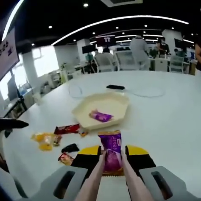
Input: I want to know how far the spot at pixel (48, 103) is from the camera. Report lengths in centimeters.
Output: ~56.7cm
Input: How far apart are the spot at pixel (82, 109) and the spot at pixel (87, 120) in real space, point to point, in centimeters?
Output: ~7.5cm
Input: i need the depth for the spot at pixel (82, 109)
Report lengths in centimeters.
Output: ~36.7cm
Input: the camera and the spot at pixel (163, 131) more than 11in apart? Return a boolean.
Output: false
